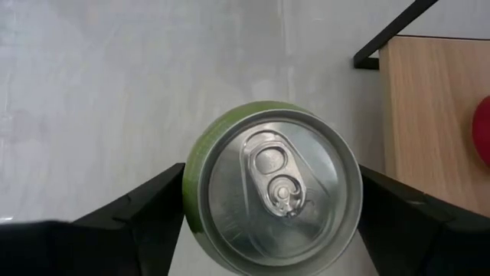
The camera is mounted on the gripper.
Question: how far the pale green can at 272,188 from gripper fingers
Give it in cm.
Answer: roughly 2.4 centimetres

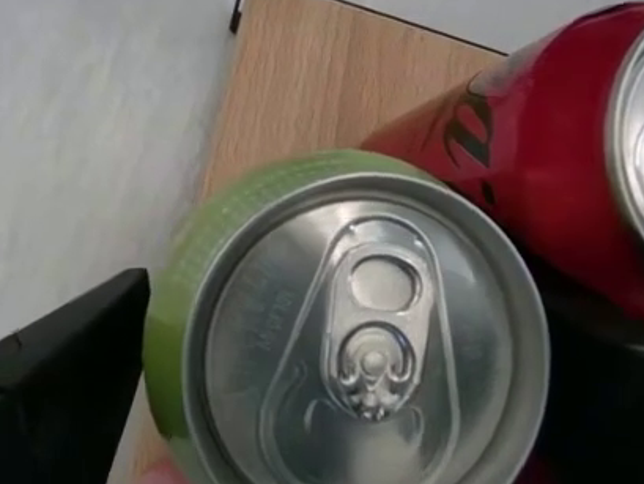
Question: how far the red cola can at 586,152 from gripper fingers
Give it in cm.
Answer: roughly 5.7 centimetres

